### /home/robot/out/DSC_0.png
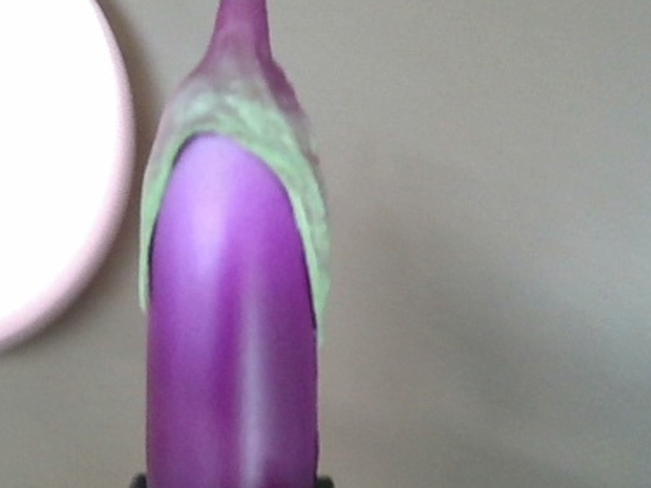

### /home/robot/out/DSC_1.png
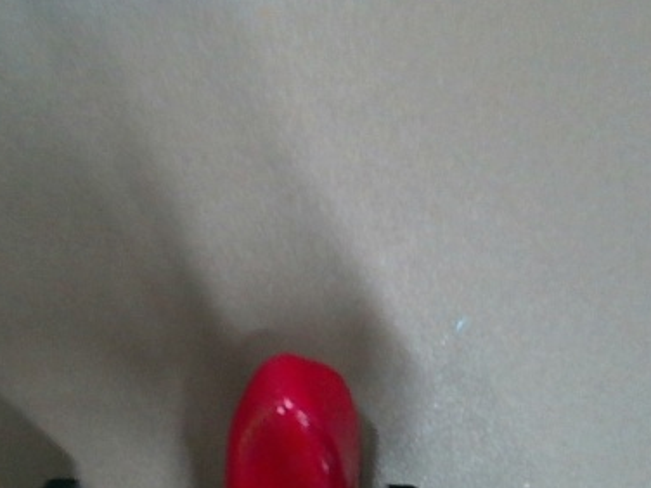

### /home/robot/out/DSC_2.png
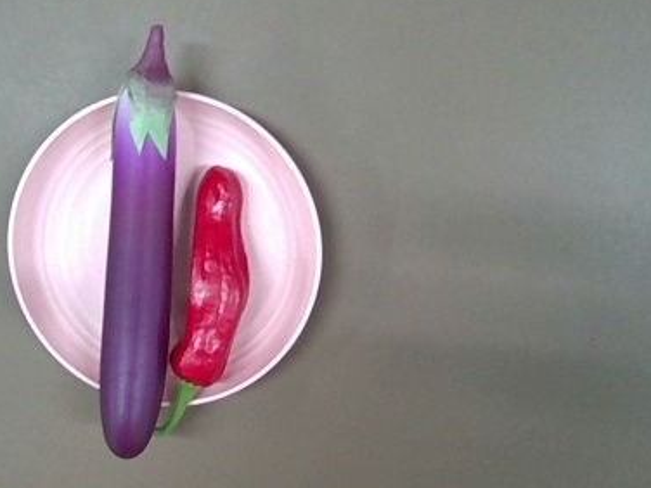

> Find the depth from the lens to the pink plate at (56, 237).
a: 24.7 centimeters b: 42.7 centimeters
b
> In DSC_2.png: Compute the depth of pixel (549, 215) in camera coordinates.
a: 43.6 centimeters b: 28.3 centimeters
a
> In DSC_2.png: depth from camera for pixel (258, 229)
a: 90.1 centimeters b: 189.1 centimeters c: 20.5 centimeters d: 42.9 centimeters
d
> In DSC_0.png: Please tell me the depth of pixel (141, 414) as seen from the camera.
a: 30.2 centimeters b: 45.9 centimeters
a
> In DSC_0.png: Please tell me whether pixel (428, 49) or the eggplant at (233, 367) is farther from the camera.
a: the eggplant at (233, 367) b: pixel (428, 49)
b
